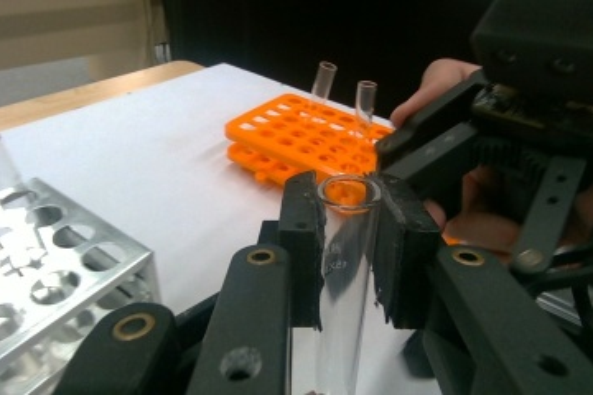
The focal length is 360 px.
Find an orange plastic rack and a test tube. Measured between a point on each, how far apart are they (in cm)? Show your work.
Orange plastic rack: pixel (295, 135), depth ~ 36.1 cm
Test tube: pixel (348, 193), depth ~ 10.0 cm
Gap across the image ~ 6.5 cm
Depth gap = 36.1 - 10.0 = 26.1 cm
Straight-line distance = sqrt(gap across the image**2 + depth gap**2) = sqrt(6.5**2 + 26.1**2) = 26.9 cm
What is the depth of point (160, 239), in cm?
28.6
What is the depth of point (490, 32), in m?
0.12
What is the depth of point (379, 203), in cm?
9.1
